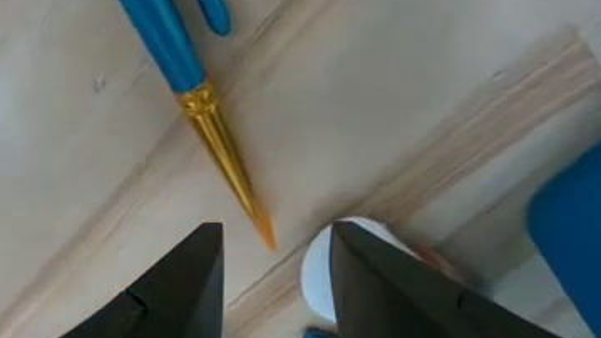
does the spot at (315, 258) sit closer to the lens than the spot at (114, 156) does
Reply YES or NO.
NO.
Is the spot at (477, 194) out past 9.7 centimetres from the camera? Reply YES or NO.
YES.
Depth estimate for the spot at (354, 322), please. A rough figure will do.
Roughly 9 centimetres.
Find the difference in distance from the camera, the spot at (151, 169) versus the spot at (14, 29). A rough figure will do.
Roughly 3 centimetres.
